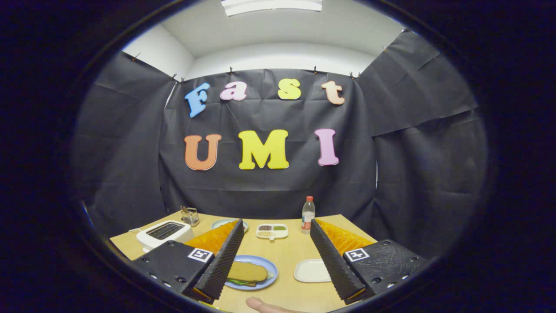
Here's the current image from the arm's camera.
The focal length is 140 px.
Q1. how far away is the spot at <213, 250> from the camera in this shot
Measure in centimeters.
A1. Roughly 7.2 cm

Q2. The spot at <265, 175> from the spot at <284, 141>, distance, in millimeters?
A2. Roughly 304 mm

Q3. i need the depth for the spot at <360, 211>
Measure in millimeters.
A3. Roughly 938 mm

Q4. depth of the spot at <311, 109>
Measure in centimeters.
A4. Roughly 102.3 cm

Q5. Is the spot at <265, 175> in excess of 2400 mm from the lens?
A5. No

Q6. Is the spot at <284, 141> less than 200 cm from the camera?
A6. Yes

